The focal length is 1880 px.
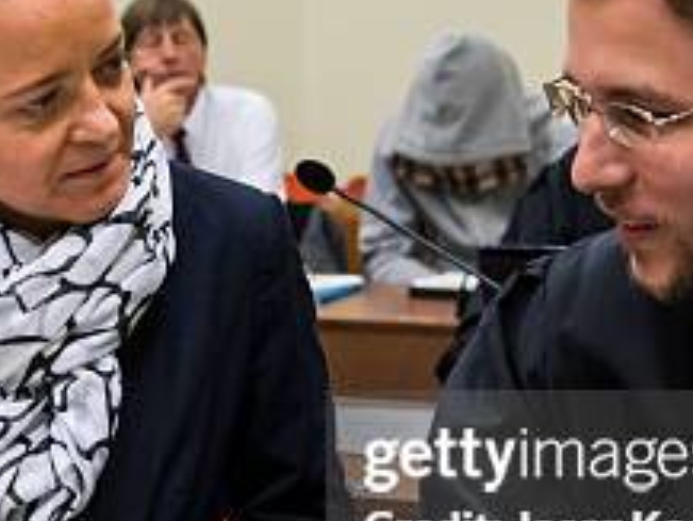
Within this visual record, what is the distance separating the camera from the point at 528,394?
1.42 m

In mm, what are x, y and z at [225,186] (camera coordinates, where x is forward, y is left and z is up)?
(1704, 110, 67)

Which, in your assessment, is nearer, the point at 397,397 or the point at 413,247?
the point at 397,397

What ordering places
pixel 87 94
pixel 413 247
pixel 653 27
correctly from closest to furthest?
pixel 653 27
pixel 87 94
pixel 413 247

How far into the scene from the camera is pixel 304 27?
6.53m

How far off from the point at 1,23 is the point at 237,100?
3.80 m

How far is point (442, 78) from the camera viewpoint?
468cm

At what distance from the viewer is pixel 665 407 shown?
1.34 m

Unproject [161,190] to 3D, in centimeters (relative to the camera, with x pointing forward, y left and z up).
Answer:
(163, 16, 6)

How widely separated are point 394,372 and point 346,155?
2953 mm

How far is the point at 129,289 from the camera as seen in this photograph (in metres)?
1.57

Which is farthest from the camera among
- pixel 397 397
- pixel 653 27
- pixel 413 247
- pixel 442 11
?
pixel 442 11

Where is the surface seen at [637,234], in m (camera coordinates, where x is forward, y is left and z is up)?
(1.28, -0.19, 0.02)

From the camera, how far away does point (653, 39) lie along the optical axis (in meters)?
1.23

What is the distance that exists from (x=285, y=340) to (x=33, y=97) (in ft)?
1.02

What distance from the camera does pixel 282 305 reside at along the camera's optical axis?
1659mm

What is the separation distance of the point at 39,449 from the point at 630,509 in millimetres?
481

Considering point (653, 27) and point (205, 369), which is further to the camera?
point (205, 369)

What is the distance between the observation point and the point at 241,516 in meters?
1.67

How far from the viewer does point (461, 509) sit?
1.41 m

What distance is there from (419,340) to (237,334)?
1.98 m

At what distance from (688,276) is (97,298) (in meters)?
0.52
